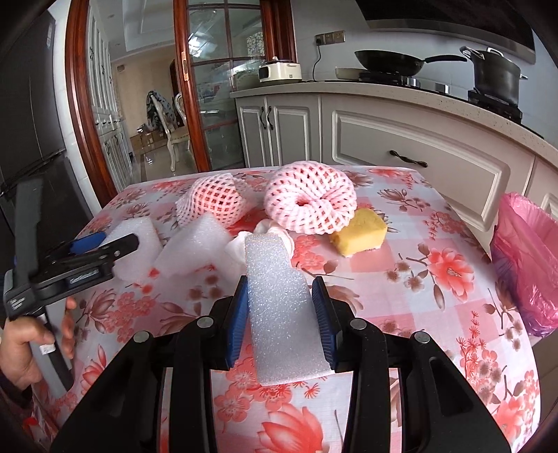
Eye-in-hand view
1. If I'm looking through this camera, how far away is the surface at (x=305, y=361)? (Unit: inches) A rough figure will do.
3 in
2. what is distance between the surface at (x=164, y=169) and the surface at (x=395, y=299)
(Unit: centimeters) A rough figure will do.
316 cm
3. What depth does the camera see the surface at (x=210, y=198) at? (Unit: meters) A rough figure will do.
0.25 m
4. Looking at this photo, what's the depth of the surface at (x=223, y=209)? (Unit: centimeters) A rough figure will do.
26 cm
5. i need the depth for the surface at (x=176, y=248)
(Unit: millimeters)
214 mm
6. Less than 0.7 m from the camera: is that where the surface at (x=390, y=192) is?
yes
